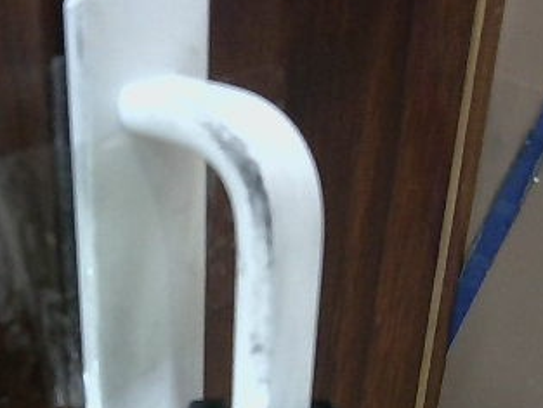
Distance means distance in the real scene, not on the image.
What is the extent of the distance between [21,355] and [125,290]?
2.1 centimetres

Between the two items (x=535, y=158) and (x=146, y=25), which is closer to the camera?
(x=146, y=25)

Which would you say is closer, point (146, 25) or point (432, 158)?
point (146, 25)

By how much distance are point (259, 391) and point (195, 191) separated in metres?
0.038

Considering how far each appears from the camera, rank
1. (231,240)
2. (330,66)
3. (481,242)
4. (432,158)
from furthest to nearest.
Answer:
1. (481,242)
2. (432,158)
3. (330,66)
4. (231,240)

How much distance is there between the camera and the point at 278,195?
0.118 meters

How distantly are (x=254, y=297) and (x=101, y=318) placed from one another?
0.107 ft

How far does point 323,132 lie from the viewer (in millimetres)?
198

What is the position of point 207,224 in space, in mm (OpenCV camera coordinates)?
(-12, 4, 149)

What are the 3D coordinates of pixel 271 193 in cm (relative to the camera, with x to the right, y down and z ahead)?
(0.0, -0.1, 11.7)

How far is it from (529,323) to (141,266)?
0.169 m

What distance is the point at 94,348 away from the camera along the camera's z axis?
0.459ft

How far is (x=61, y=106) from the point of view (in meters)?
0.128

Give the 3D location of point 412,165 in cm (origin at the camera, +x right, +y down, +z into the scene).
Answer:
(4.0, -1.1, 23.5)

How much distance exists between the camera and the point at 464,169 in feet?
0.850

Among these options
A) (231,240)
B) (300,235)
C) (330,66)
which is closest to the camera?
(300,235)

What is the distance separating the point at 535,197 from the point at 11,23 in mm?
185

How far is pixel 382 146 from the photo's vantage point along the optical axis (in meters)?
0.221

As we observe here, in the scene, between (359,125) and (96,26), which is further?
(359,125)

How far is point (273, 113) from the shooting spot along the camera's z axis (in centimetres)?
12.3

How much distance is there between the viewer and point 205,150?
0.395 feet

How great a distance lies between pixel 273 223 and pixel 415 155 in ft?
0.413

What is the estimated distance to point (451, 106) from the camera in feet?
0.798
